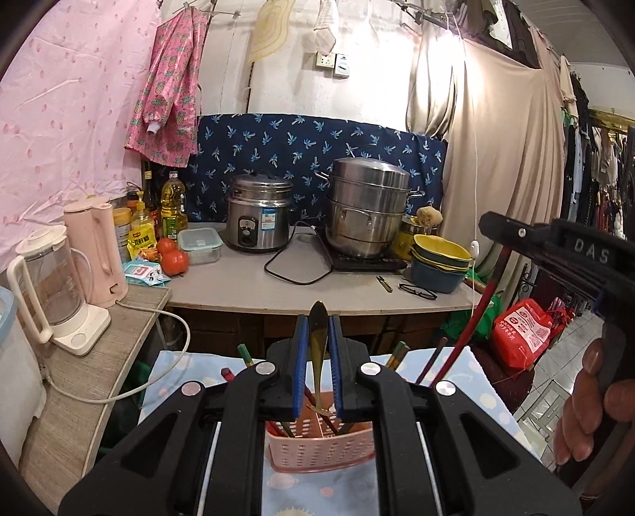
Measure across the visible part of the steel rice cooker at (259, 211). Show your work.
True span ≈ 21.9 cm
Edges: (228, 210), (289, 213)
Apparent span = √((289 − 228)² + (213 − 210)²) = 61 px
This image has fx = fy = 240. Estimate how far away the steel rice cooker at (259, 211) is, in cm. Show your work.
Distance from the camera = focal length × true span / apparent span = 240 × 21.9 / 61 = 86.2 cm
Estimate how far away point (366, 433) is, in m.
0.218
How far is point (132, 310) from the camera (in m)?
0.436
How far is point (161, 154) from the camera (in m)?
0.817
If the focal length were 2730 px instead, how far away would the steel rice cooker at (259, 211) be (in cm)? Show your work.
Distance from the camera = focal length × true span / apparent span = 2730 × 21.9 / 61 = 980.1 cm
